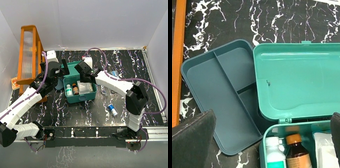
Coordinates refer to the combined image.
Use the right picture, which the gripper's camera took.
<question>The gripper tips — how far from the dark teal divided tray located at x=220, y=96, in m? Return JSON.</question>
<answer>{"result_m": 0.283}</answer>
